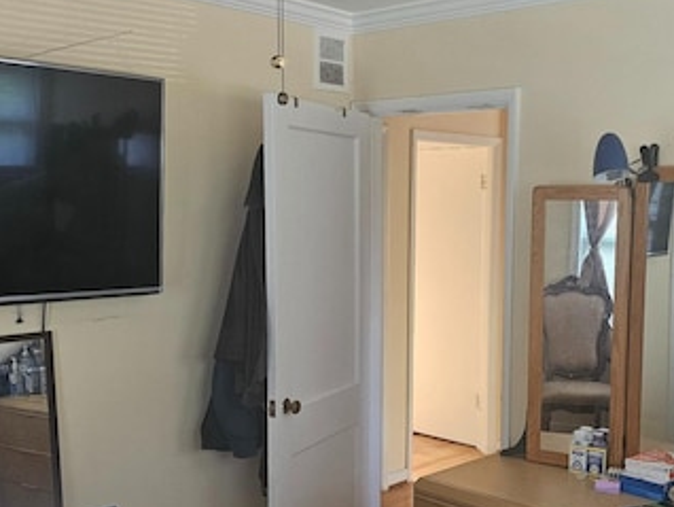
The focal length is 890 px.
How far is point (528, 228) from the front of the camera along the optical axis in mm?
3252

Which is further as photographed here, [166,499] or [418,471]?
[418,471]

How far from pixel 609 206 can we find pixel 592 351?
0.49 m

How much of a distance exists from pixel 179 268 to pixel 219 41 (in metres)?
0.86

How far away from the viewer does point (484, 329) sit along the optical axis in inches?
222

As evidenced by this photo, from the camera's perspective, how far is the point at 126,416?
10.6 feet

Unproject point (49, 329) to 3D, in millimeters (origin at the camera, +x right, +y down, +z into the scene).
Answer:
(-933, 256, 3034)

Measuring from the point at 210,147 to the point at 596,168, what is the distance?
56.7 inches

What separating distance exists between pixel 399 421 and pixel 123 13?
292 cm

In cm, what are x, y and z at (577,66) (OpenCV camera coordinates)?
(84, -65, 308)

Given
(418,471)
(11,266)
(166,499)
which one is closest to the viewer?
(11,266)

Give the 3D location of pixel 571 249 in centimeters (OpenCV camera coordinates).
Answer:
(80, -2, 298)

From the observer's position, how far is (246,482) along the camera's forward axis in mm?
3624

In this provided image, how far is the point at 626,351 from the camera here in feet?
9.31

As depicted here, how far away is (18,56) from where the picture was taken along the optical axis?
2.94 metres

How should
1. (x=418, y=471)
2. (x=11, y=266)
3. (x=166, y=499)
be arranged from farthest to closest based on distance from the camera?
(x=418, y=471), (x=166, y=499), (x=11, y=266)

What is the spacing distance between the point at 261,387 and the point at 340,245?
0.65 metres

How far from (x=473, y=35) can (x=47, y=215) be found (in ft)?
5.45

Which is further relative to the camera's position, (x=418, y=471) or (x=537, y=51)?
(x=418, y=471)

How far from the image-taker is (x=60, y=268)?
2.97 m

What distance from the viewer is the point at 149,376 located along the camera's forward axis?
3.30 metres

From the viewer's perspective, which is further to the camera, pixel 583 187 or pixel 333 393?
pixel 333 393

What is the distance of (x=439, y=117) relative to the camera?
527 cm
